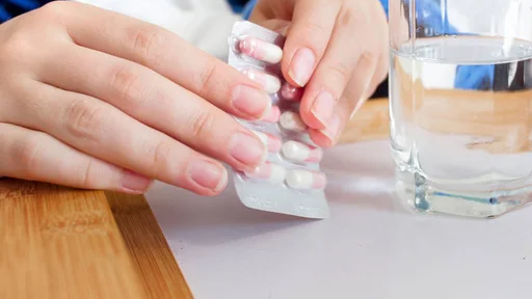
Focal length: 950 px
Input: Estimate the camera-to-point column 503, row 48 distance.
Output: 0.390 m.
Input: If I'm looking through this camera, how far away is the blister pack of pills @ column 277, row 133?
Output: 0.402 m.
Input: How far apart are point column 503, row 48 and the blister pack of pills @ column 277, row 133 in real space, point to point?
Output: 0.100 m.
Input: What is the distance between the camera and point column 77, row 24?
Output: 0.428 m.
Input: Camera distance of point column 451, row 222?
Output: 0.385 m.
